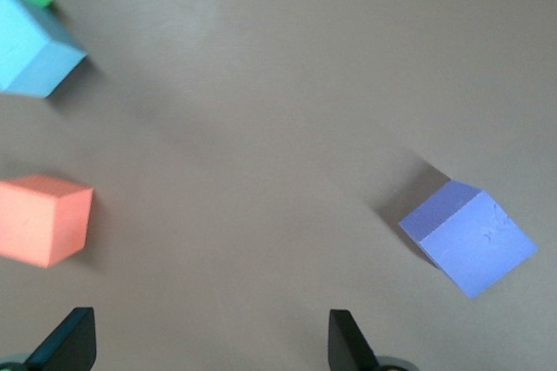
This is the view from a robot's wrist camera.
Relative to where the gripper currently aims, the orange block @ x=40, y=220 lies 156 mm to the left and 14 mm up.
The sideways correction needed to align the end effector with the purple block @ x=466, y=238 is 180 mm to the right.
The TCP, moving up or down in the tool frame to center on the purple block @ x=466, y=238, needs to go 9 mm up.
